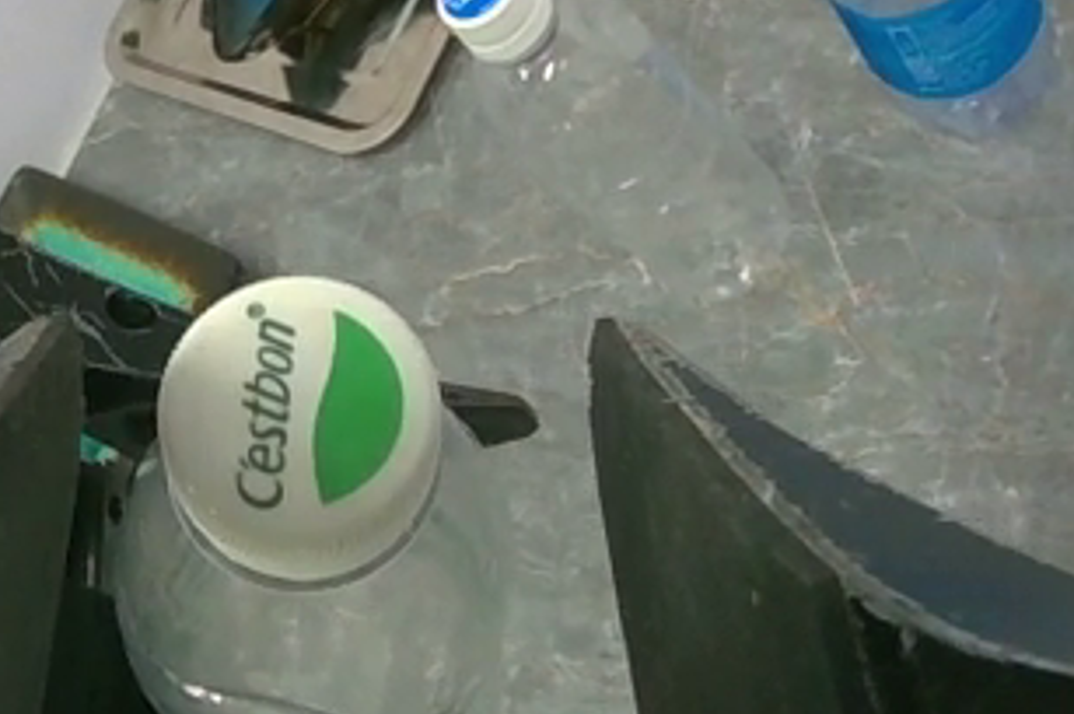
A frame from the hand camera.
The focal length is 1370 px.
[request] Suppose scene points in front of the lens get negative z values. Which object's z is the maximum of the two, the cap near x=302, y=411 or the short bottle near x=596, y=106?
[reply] the cap
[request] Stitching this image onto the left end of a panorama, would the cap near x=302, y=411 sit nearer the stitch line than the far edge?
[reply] no
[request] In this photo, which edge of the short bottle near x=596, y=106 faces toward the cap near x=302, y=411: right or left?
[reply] left
